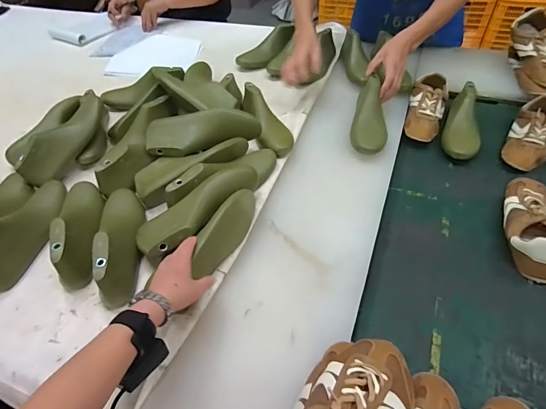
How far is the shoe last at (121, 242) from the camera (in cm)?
64.9
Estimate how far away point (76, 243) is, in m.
0.631
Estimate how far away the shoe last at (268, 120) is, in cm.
86.2
